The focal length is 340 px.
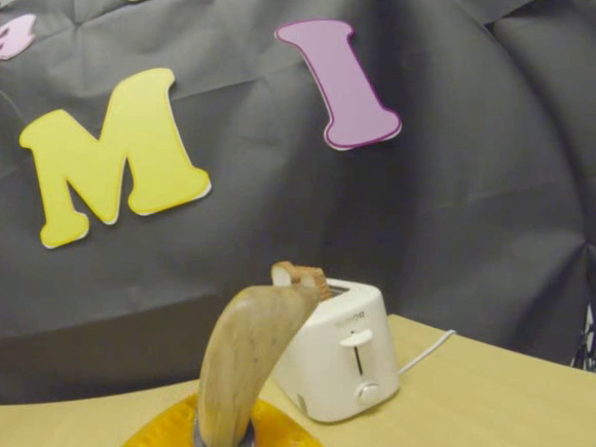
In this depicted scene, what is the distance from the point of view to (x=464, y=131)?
604mm

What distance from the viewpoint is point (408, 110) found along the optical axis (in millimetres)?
596

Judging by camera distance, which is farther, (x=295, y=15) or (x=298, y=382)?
(x=295, y=15)

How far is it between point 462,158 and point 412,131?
0.119 meters

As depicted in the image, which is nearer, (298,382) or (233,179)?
(298,382)

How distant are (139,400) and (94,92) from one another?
0.692 meters

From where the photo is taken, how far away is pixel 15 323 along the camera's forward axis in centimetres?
48.8

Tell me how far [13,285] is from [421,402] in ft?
2.481

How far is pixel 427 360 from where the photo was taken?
0.454 metres

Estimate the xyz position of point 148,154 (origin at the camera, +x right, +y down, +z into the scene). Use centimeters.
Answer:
(-25.5, -14.6, 54.9)

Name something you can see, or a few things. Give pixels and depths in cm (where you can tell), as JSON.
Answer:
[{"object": "white toaster", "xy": [341, 363], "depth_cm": 34.0}, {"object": "bowl", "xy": [246, 352]}]

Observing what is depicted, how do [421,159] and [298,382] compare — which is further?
[421,159]

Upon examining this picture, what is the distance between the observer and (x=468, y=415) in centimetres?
28.7

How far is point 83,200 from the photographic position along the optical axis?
0.534m

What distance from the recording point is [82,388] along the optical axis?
50.9 centimetres

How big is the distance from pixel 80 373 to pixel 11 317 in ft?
0.678

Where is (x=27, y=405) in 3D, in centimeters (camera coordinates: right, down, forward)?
(-58.2, 44.9, 46.2)

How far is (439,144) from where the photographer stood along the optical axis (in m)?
0.603
